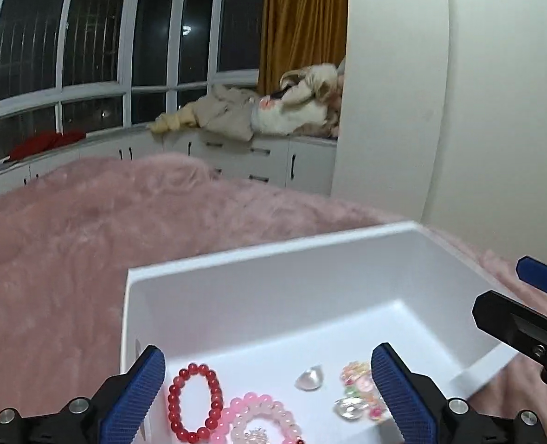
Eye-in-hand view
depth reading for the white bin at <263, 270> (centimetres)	23.0
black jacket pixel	No black jacket in this image
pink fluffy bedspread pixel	<31, 275>
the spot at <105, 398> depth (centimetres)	6.3
